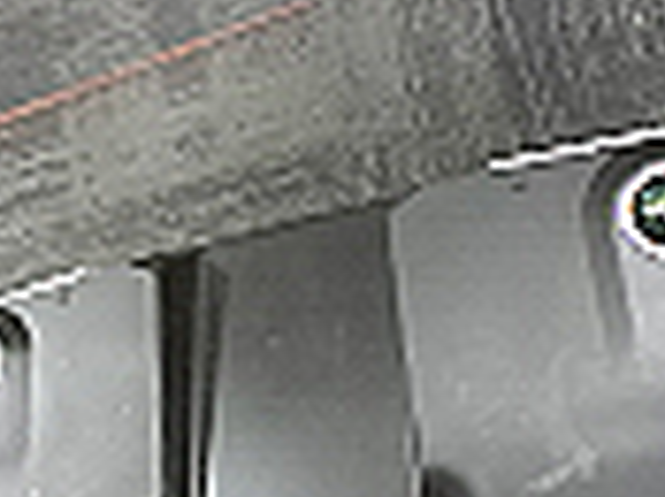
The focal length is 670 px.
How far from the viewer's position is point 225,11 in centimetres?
84.5

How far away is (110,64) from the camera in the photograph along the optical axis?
2.976 ft

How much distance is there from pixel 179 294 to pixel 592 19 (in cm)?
48.7

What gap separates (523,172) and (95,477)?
1.242 feet

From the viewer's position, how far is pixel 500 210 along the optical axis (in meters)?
0.42

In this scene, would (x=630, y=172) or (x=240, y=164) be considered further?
(x=240, y=164)

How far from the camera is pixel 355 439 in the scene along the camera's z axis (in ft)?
1.47

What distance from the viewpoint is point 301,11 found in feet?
2.63

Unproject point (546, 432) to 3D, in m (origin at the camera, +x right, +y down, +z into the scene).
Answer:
(0.128, 0.110, 0.386)

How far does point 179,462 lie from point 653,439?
325 millimetres

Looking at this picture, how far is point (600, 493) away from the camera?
367 mm

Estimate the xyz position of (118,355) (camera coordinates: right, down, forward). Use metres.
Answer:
(-0.161, 0.082, 0.520)

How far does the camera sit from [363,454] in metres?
0.44

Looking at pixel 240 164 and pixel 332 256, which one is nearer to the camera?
pixel 332 256

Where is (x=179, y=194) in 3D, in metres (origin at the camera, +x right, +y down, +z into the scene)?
(-0.185, -0.065, 0.841)

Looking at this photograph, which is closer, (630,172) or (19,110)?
(630,172)

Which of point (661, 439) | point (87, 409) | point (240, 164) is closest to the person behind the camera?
point (661, 439)

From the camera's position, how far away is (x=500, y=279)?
1.344 ft

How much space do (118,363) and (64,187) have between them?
1.537ft

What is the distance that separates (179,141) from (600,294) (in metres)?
0.60

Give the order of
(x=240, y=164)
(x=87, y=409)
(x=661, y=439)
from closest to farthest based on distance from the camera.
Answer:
1. (x=661, y=439)
2. (x=87, y=409)
3. (x=240, y=164)

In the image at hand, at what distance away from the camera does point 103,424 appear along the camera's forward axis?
0.51m

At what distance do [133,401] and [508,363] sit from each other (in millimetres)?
281
